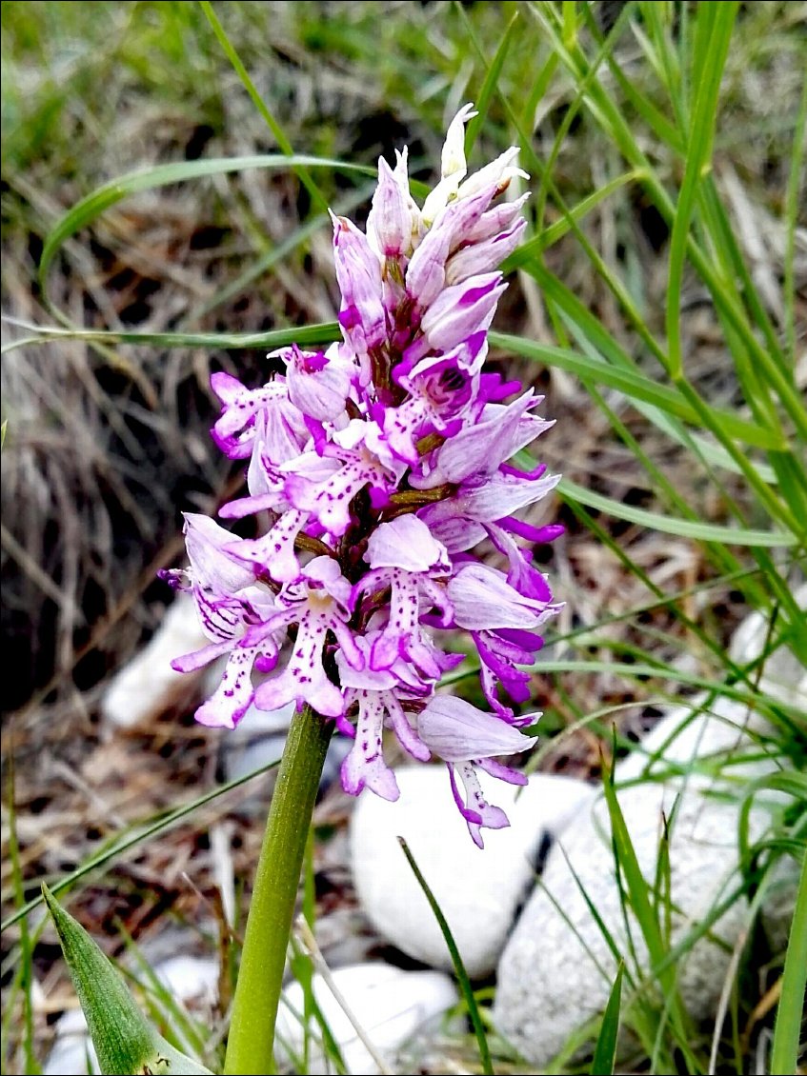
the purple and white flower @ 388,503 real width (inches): 1.6
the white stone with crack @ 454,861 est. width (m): 0.037
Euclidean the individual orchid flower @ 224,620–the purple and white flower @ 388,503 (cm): 2.4
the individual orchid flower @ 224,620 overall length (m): 0.023
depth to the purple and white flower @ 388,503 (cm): 18.6
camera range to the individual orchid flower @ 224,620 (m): 0.194
